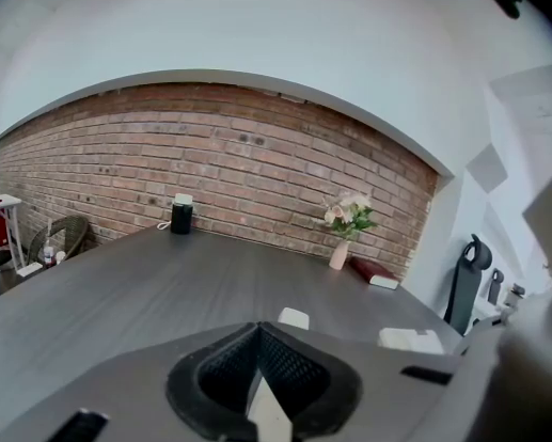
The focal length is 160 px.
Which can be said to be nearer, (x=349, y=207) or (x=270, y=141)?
(x=349, y=207)

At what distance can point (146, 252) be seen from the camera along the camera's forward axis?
36.2cm

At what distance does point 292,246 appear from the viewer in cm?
76.2

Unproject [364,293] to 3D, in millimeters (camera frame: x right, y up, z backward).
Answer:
(316, -242, -498)

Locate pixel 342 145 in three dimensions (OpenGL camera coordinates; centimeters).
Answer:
(31.2, 35.5, -71.5)

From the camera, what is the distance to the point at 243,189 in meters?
0.699

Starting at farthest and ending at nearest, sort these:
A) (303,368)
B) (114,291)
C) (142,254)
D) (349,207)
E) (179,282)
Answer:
(349,207) > (142,254) > (179,282) > (114,291) > (303,368)

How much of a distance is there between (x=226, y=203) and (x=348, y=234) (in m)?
0.528

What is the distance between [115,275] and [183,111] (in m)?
0.742

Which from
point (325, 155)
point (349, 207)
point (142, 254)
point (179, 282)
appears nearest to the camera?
point (179, 282)

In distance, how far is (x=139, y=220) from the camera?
65.3cm

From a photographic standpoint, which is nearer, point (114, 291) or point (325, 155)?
point (114, 291)

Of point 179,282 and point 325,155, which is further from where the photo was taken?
point 325,155

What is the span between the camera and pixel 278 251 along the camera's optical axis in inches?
27.55

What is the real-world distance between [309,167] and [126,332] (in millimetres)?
789

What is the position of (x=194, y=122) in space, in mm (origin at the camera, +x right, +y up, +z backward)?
(-352, 461, -626)

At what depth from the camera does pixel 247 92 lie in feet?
2.067

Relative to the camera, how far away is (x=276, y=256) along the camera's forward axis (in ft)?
2.056

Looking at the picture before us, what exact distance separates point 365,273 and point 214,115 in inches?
37.68

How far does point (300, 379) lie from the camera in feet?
0.188

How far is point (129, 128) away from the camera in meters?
0.578

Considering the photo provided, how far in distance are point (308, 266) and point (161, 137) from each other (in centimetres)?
88.0

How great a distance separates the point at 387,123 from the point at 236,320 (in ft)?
2.916
